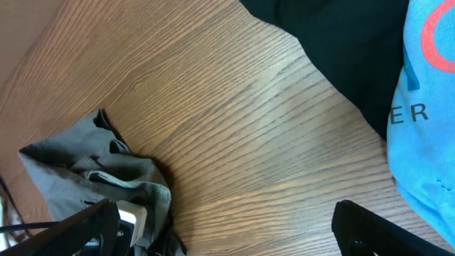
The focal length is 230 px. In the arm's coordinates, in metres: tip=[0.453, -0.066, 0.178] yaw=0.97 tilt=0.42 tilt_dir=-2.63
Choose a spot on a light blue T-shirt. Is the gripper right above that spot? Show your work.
Light blue T-shirt: at (421, 127)
Spot straight below the gripper: (286, 121)
Error right in the image ≈ 0.111 m
Error up in the image ≈ 0.012 m (measured parallel to the ground, though from here the point appears below the landing spot)
Image right, in the arm's axes = (cos(yaw), sin(yaw)) = (cos(0.97), sin(0.97)) = (0.565, 0.825)
Image up, in the arm's axes = (-sin(yaw), cos(yaw)) = (-0.825, 0.565)
Move = error right * image right + error up * image up = 0.111 * (0.565, 0.825) + 0.012 * (-0.825, 0.565) = (0.053, 0.098) m
New position = tip + move = (0.453, -0.066) + (0.053, 0.098) = (0.506, 0.032) m
Length of the move = sqrt(0.053^2 + 0.098^2) = 0.111 m
Lined up (within 0.02 m)? 0.111 >= 0.02, so no
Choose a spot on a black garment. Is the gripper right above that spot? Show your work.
Black garment: at (348, 31)
Spot straight below the gripper: (286, 121)
Error right in the image ≈ 0.050 m
Error up in the image ≈ 0.089 m
Image right, in the arm's axes = (cos(yaw), sin(yaw)) = (cos(0.97), sin(0.97)) = (0.565, 0.825)
Image up, in the arm's axes = (-sin(yaw), cos(yaw)) = (-0.825, 0.565)
Move = error right * image right + error up * image up = 0.050 * (0.565, 0.825) + 0.089 * (-0.825, 0.565) = (-0.045, 0.092) m
New position = tip + move = (0.453, -0.066) + (-0.045, 0.092) = (0.408, 0.026) m
Length of the move = sqrt((-0.045)^2 + 0.092^2) = 0.102 m
Lined up (within 0.02 m)? 0.102 >= 0.02, so no
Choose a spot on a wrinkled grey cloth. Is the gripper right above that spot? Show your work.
Wrinkled grey cloth: at (84, 168)
Spot straight below the gripper: (286, 121)
Error right in the image ≈ -0.339 m
Error up in the image ≈ -0.114 m
Image right, in the arm's axes = (cos(yaw), sin(yaw)) = (cos(0.97), sin(0.97)) = (0.565, 0.825)
Image up, in the arm's axes = (-sin(yaw), cos(yaw)) = (-0.825, 0.565)
Move = error right * image right + error up * image up = -0.339 * (0.565, 0.825) + (-0.114) * (-0.825, 0.565) = (-0.097, -0.344) m
New position = tip + move = (0.453, -0.066) + (-0.097, -0.344) = (0.356, -0.410) m
Length of the move = sqrt((-0.097)^2 + (-0.344)^2) = 0.357 m
Lined up (within 0.02 m)? 0.357 >= 0.02, so no
